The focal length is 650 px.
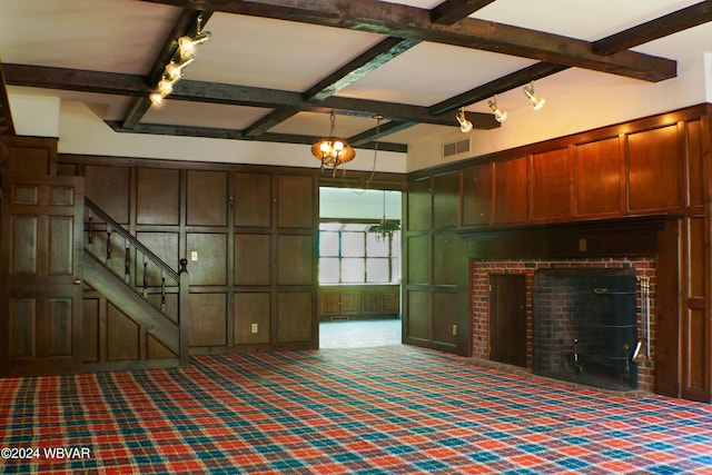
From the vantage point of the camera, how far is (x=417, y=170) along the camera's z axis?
9.85m

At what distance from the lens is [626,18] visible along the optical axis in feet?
16.0

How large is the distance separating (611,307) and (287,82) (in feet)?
13.3

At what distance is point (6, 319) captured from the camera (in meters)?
6.93

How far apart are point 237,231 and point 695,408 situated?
6091mm

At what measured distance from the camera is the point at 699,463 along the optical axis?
405 cm

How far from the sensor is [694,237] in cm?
578

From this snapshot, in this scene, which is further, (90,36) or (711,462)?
(90,36)

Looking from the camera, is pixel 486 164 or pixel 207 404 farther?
pixel 486 164

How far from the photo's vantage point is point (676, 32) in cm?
501

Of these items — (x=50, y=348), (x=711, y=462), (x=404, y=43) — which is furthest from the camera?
(x=50, y=348)

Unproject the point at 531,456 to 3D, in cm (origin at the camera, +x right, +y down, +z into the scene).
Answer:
(112, 140, 416)

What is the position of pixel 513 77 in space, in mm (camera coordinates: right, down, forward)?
(1519, -1545, 6270)

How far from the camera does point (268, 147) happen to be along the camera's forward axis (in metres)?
9.43

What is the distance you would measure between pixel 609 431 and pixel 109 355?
19.2 ft

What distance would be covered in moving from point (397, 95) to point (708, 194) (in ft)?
10.5

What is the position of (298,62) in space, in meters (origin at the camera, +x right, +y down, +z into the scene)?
(-0.52, -1.60, 5.94)

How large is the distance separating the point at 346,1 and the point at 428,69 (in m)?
1.94

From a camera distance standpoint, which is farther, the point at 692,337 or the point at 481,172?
the point at 481,172

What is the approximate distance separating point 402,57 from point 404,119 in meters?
1.76

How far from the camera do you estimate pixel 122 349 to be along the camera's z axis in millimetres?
8039

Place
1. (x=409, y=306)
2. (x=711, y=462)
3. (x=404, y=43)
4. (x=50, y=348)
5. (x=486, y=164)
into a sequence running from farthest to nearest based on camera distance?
(x=409, y=306) > (x=486, y=164) > (x=50, y=348) > (x=404, y=43) > (x=711, y=462)

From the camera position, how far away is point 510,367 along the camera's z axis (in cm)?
773
